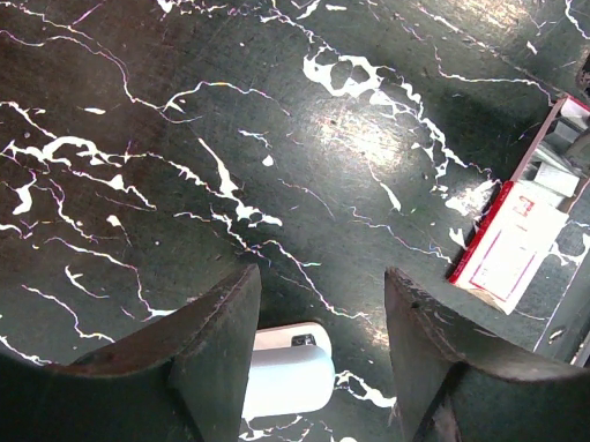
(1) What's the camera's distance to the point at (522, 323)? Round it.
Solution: Approx. 0.26 m.
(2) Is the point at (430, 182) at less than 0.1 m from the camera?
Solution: No.
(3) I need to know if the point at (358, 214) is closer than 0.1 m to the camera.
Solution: No.
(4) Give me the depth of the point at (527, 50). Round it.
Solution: Approx. 0.25 m.
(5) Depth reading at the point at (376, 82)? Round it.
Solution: Approx. 0.25 m.
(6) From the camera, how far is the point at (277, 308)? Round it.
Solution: Approx. 0.26 m.
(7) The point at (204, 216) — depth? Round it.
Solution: Approx. 0.25 m.
